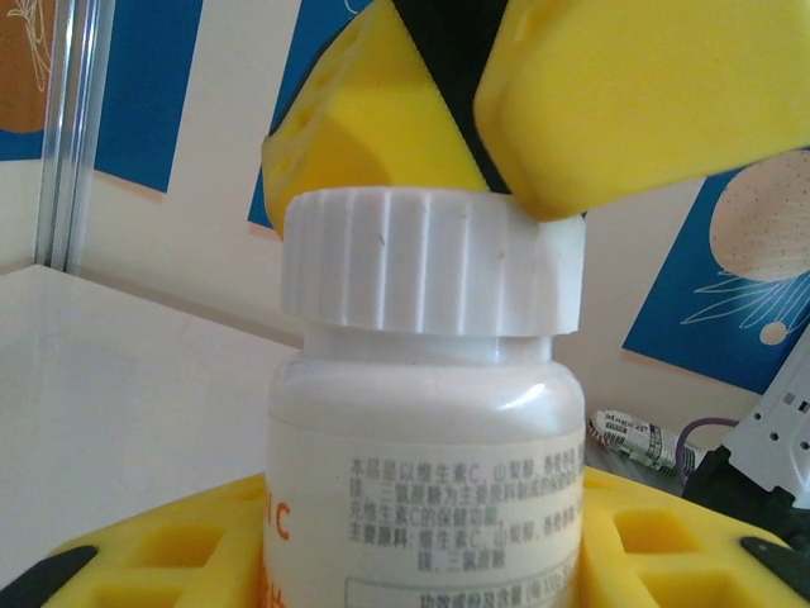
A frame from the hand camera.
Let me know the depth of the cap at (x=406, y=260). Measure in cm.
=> about 5.2 cm
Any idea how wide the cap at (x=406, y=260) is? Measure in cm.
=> about 1.5 cm
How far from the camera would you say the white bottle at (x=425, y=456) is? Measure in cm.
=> about 5.0 cm
